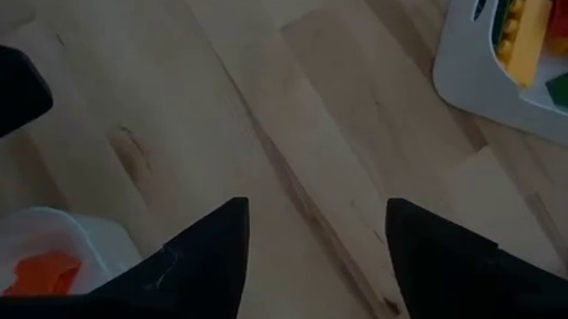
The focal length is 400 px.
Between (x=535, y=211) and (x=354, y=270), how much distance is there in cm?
14.4

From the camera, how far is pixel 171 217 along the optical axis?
260 mm

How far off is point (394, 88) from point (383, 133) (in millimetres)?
35

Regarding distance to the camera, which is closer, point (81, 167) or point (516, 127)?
point (81, 167)

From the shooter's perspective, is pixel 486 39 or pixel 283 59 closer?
pixel 486 39

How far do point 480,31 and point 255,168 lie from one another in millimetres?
161

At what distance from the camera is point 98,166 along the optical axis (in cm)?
25.8

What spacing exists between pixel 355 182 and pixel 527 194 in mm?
131

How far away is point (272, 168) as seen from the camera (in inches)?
10.65

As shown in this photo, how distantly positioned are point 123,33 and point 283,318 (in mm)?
219

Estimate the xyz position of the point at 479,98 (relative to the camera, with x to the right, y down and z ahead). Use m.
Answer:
(0.128, -0.040, 0.257)

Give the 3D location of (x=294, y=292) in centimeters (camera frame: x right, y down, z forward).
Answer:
(0.7, 8.8, 26.5)

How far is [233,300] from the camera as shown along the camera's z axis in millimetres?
88

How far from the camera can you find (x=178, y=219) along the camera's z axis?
26.1 cm

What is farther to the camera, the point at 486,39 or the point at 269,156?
the point at 269,156

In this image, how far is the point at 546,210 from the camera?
291 millimetres

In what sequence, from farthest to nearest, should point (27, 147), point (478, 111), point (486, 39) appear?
1. point (478, 111)
2. point (27, 147)
3. point (486, 39)

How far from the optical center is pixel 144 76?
266mm

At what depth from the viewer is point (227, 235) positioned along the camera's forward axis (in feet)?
0.268

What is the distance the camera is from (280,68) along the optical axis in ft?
0.908

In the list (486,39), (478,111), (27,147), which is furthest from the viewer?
(478,111)

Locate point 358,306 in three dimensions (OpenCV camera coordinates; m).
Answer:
(0.050, 0.099, 0.269)

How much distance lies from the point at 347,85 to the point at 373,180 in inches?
2.74
